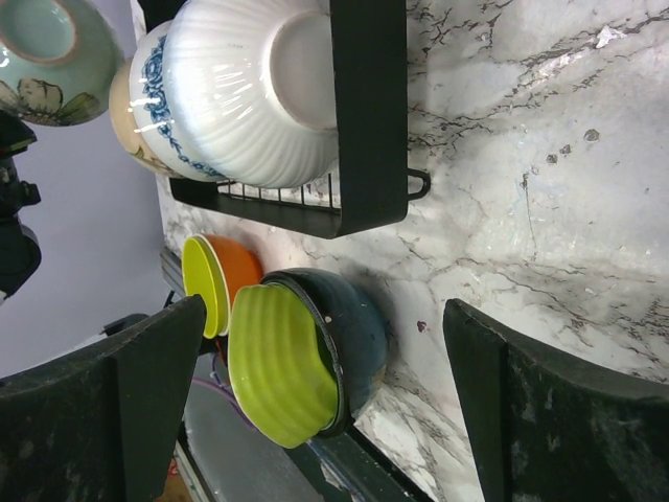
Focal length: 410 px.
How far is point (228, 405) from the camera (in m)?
0.698
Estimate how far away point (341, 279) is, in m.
0.292
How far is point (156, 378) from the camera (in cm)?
11.1
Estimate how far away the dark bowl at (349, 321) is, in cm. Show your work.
True size ≈ 9.8 cm
Edge pixels: (311, 268), (363, 407)
Apparent size = sqrt((363 - 311)^2 + (407 - 268)^2) = 148 px
Distance = focal length * true size / apparent size = 410 * 9.8 / 148 = 27.1 cm
